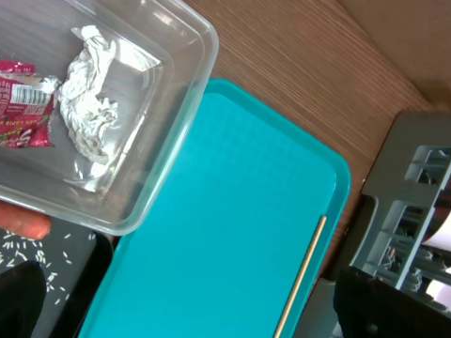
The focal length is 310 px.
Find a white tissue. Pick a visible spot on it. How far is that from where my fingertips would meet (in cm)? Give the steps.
Where the fingertips would meet: pixel (187, 277), depth ~ 9.5 cm
White tissue: pixel (88, 112), depth ~ 28.3 cm
Ahead = object depth - fingertip depth = 28.3 - 9.5 = 18.8 cm
Right of the fingertips ~ -9.4 cm
Down from the fingertips ~ -8.7 cm
Straight-line distance = sqrt(ahead**2 + right**2 + down**2) = sqrt(18.8**2 + (-9.4)**2 + (-8.7)**2) = 22.7 cm
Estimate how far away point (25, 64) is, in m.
0.266
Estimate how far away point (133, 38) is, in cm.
31.5
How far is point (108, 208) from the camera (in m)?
0.314
